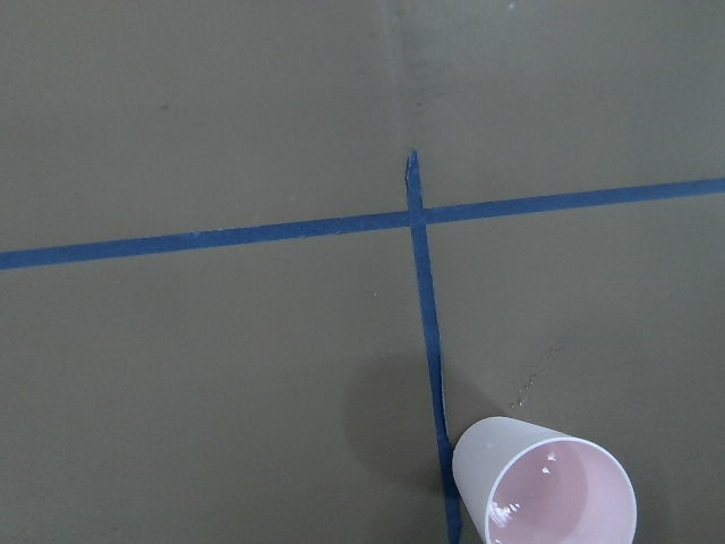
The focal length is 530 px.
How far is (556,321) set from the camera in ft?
1.120

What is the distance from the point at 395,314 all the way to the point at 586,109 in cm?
18.6

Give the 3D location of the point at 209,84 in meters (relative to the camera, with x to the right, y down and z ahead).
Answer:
(-0.092, -0.114, 0.316)

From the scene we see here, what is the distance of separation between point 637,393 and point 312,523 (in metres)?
0.225

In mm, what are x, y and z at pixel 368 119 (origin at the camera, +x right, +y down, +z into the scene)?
(4, -97, 329)

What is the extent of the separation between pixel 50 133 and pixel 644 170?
0.372 m

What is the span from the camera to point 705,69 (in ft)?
1.189

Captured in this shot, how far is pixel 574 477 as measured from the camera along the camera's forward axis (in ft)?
1.001

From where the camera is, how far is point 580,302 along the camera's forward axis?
0.344 meters

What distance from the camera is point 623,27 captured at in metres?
0.355

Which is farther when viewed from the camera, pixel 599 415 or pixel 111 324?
pixel 599 415

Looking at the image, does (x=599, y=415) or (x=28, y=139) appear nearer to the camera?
(x=28, y=139)

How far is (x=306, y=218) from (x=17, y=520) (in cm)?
23.7

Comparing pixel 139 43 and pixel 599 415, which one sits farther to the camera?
pixel 599 415

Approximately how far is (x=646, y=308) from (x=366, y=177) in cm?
20.5

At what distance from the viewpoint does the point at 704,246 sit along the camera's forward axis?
0.358 metres

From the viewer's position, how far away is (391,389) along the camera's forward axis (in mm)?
325

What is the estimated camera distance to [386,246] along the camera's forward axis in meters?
0.328

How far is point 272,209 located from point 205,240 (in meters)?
0.044

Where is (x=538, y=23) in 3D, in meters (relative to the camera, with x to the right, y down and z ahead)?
(0.116, -0.166, 0.347)

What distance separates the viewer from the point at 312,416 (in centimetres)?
31.8
